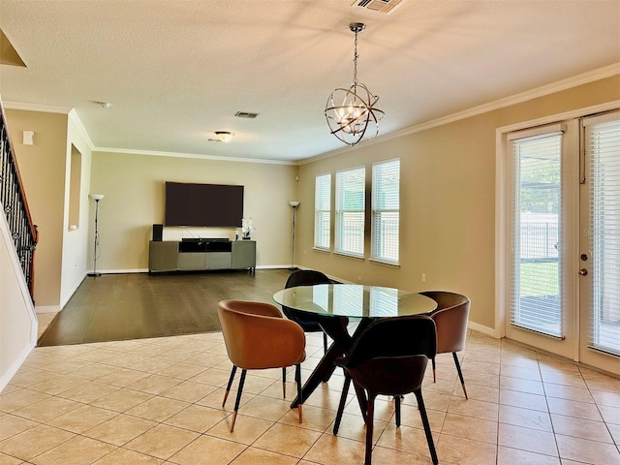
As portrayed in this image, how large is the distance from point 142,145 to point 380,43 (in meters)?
6.05

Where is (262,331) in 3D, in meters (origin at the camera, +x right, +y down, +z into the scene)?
(-0.28, 0.58, 2.35)

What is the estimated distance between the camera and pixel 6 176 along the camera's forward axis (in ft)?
11.0

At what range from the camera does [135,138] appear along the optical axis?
693 cm

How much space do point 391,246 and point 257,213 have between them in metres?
4.08

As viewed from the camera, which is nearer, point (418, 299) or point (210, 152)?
point (418, 299)

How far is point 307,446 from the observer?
217 centimetres

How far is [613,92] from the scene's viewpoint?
3.28 metres

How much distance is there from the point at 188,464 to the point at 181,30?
2.77 meters

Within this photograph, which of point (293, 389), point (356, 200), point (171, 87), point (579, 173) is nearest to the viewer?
point (293, 389)

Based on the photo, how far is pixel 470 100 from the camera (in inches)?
170

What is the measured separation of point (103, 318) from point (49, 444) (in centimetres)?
286

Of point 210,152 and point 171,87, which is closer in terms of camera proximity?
point 171,87

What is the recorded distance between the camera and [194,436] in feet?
7.36

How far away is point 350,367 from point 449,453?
0.72m

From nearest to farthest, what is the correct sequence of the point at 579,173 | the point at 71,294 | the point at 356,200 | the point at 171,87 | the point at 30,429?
1. the point at 30,429
2. the point at 579,173
3. the point at 171,87
4. the point at 71,294
5. the point at 356,200

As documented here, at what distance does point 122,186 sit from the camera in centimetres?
825

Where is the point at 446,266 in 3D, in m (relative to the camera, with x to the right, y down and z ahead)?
(1.72, 0.43, 5.03)

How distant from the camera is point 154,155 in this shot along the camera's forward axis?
8477 mm

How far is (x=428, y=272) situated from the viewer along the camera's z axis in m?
5.32

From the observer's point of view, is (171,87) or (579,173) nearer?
(579,173)

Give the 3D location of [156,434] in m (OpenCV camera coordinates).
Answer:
(-0.87, 1.14, 2.26)

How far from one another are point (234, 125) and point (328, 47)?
3019 millimetres
